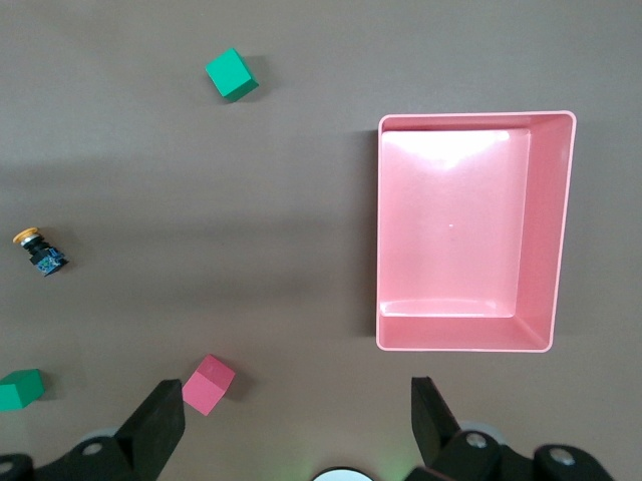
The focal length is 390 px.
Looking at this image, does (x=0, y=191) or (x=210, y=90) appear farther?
(x=0, y=191)

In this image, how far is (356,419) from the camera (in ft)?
2.278

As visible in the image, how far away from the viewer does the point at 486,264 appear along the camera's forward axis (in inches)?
24.34

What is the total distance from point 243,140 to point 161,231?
20.8 centimetres

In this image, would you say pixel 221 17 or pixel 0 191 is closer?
pixel 221 17

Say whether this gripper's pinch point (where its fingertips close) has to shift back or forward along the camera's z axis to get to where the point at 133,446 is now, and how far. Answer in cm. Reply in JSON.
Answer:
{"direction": "back", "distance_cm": 5.1}

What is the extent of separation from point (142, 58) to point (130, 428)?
0.623 meters

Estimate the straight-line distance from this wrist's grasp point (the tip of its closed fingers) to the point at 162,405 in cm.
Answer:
5.6

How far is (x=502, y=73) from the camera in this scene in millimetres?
558

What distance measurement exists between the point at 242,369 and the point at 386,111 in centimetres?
49.8

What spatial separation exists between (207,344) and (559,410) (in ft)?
2.040

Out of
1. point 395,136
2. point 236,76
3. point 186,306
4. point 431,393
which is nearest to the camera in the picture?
point 431,393

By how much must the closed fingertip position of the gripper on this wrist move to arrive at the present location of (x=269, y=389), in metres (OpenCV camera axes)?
(-0.086, 0.204, 0.530)

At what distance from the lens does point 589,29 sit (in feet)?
1.765

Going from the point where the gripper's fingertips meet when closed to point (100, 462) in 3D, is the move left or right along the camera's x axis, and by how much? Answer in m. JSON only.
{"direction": "left", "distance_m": 0.045}

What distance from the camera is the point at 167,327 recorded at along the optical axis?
68.3 cm

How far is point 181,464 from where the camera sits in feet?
2.441

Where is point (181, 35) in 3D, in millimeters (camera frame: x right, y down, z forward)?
(-214, -311, 579)

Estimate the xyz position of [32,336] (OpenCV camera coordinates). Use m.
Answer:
(-0.536, 0.174, 0.708)

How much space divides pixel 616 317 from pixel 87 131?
35.61 inches

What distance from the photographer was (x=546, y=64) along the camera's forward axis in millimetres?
551

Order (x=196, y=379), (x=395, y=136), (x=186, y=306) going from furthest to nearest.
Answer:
(x=186, y=306)
(x=196, y=379)
(x=395, y=136)

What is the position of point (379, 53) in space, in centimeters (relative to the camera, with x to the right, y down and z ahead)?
(8.2, -27.6, 56.5)

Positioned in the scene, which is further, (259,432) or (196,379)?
(259,432)

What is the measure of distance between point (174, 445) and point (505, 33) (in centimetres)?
63.4

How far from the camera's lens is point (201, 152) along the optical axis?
2.016 ft

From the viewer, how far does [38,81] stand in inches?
23.95
